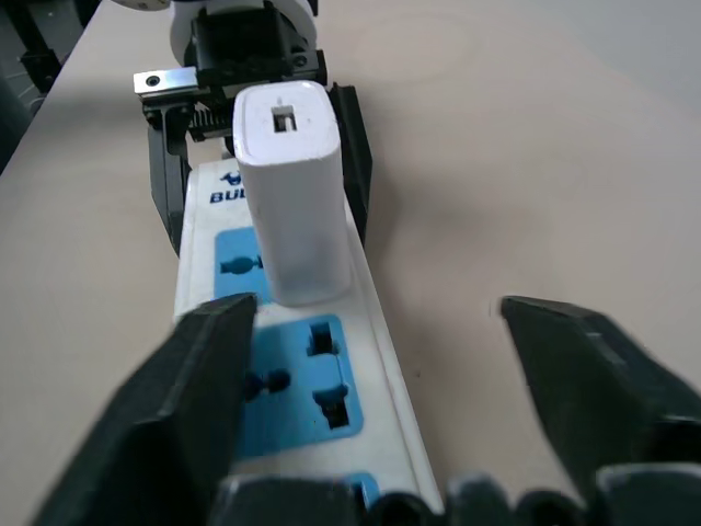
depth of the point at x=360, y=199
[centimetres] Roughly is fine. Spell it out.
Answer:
Seventeen centimetres
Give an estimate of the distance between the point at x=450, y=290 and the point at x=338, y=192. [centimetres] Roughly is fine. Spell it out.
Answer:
Eight centimetres
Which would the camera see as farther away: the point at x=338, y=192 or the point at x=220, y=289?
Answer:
The point at x=220, y=289
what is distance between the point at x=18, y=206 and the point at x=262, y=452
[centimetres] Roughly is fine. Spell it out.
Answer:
Twenty centimetres
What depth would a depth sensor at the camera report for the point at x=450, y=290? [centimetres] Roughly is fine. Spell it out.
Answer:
Sixteen centimetres
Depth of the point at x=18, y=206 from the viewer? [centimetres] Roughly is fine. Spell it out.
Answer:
Twenty-one centimetres
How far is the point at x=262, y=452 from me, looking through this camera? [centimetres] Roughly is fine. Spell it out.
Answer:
Nine centimetres
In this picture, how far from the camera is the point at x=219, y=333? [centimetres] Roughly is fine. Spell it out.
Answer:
Eight centimetres
